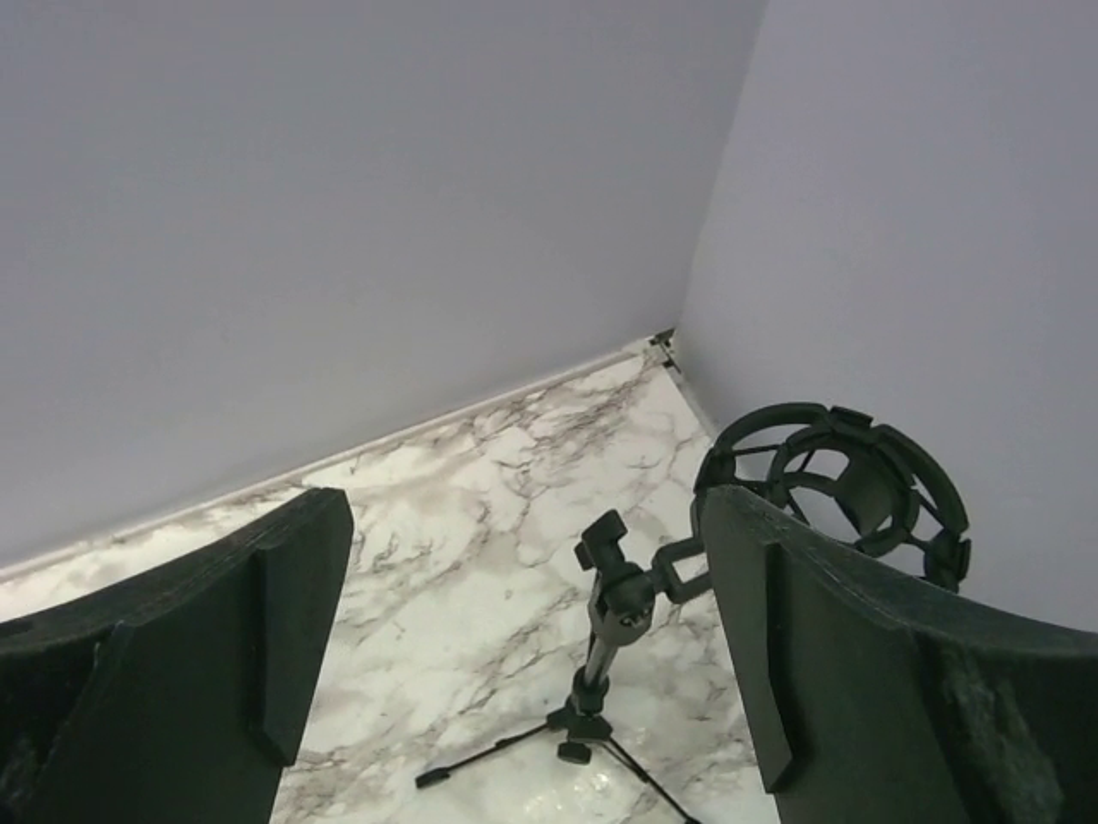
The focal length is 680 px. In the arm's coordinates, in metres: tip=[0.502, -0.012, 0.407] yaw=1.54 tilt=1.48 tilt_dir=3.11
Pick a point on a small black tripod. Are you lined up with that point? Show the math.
Small black tripod: at (623, 596)
Spot straight below the gripper: (540, 762)
Gap right in the picture ≈ 0.032 m
Gap up in the picture ≈ 0.013 m
Picture right, in the arm's axes = (cos(yaw), sin(yaw)) = (cos(1.54), sin(1.54)) = (0.031, 1.000)
Picture up, in the arm's axes = (-sin(yaw), cos(yaw)) = (-1.000, 0.031)
Move = gap right × picture right + gap up × picture up = 0.032 × (0.031, 1.000) + 0.013 × (-1.000, 0.031) = (-0.012, 0.032) m
New position = tip + move = (0.502, -0.012) + (-0.012, 0.032) = (0.490, 0.020) m
Length of the move = √((-0.012)² + 0.032²) = 0.034 m
Lined up (within 0.02 m)? 0.034 ≥ 0.02, so no
